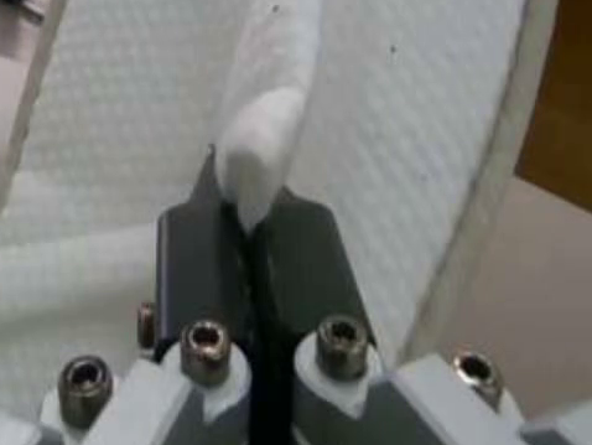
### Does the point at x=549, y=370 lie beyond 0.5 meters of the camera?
Yep.

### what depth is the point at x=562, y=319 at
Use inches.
Somewhere near 39.9 inches.

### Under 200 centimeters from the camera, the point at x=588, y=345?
Yep.

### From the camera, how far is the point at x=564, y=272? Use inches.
39.8 inches from the camera.

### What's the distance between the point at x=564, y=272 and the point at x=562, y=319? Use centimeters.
About 5.4 centimeters, straight-line.

